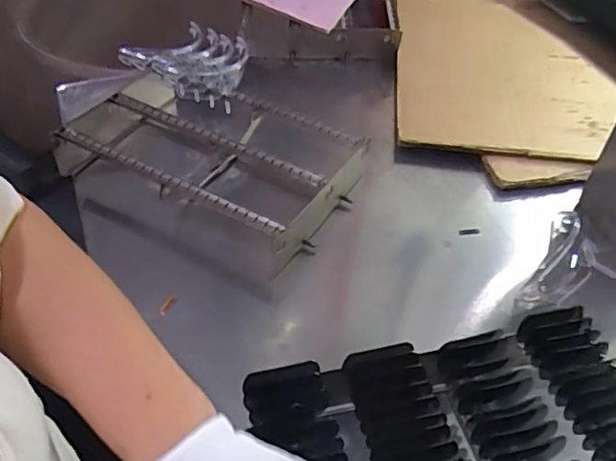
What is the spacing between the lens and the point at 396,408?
0.431m

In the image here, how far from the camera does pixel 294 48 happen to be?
3.005 ft

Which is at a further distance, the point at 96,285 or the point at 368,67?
the point at 368,67

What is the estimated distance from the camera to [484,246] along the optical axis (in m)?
0.672

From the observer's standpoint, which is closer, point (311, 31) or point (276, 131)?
point (276, 131)

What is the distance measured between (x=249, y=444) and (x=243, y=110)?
0.493 metres

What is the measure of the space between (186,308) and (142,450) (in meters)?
0.363

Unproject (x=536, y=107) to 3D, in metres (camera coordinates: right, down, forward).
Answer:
(0.333, -0.179, 0.857)

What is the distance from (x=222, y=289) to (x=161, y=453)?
1.142 feet

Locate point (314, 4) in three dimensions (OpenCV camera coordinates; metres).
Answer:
(0.010, -0.343, 0.890)

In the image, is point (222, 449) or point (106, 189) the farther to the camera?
point (106, 189)

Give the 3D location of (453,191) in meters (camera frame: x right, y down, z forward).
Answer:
(0.185, -0.050, 0.745)

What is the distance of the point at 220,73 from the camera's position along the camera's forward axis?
737mm

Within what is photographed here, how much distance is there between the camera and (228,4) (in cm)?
144.0

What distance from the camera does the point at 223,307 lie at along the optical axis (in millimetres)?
686

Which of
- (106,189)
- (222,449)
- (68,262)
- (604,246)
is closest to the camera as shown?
(222,449)

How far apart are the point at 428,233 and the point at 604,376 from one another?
265 millimetres

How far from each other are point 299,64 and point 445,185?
0.324 meters

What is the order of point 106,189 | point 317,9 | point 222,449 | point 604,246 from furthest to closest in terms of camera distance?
point 317,9 > point 106,189 > point 604,246 > point 222,449

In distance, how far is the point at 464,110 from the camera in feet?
3.127

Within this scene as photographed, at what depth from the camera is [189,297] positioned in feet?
2.292

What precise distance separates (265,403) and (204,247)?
28.4cm

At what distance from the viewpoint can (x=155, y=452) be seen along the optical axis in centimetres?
34.3
